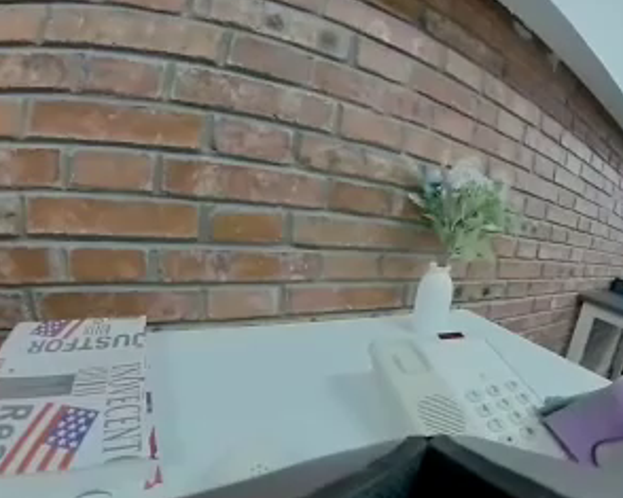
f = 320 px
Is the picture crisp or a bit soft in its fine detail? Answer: The picture is a bit soft, with fine details looking slightly blurred.
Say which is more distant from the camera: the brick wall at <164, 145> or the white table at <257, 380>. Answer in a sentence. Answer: Comparing the brick wall at <164, 145> with the white table at <257, 380>, the object at greater depth is the brick wall.
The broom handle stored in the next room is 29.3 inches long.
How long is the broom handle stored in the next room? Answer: The broom handle is 29.3 inches long.
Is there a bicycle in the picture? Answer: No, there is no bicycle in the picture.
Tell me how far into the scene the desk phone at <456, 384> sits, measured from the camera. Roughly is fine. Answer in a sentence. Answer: The image puts the desk phone at <456, 384> at a depth of 273 mm.
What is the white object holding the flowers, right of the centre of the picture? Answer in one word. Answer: Vase
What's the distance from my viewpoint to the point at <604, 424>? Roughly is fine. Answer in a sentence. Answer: The z-distance from the camera to the point at <604, 424> is 156 mm.
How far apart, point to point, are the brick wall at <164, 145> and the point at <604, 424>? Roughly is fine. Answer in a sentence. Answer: Taking depth into account, the brick wall at <164, 145> and the point at <604, 424> are 569 mm apart.
